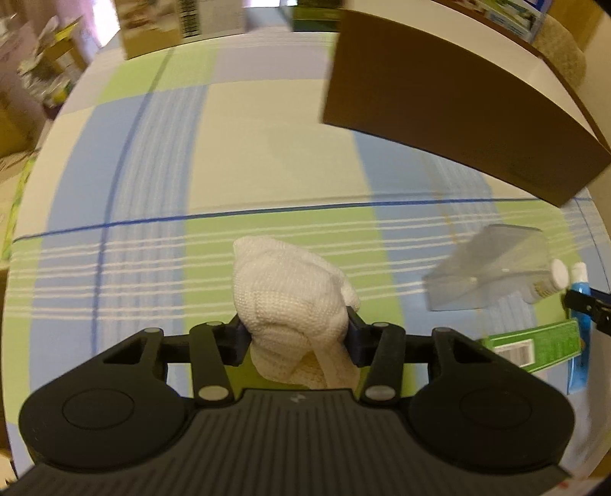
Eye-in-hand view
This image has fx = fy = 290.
How far off is the white cloth near 293,305 from whoever took this picture? Answer: 12.2 centimetres
What's the length of the vector from the tabletop near 267,152 to the white cloth near 293,305? Answer: 16.1 centimetres
What's the z-distance of the tabletop near 267,152 from the camera? Answer: 24.0 centimetres
